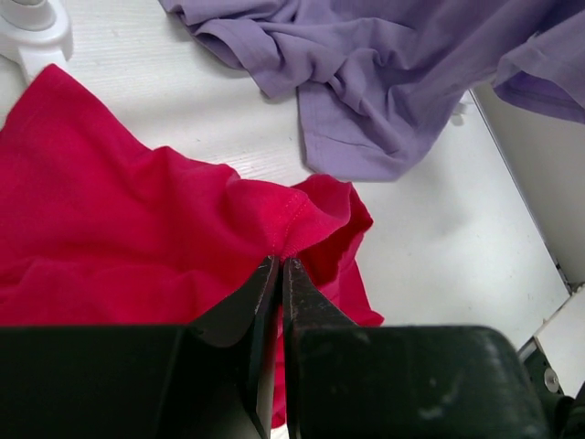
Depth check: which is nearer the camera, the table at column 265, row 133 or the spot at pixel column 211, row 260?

The spot at pixel column 211, row 260.

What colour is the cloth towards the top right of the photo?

It is a muted purple.

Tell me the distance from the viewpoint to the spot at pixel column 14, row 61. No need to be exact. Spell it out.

Twenty-eight centimetres.

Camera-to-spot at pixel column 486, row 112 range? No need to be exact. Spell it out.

Sixty-two centimetres.

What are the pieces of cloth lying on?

They are lying on a white surface that looks like a tabletop.

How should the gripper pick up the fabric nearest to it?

Pinch a raised fold gently.

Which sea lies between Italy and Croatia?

The Adriatic Sea lies between Italy and Croatia.

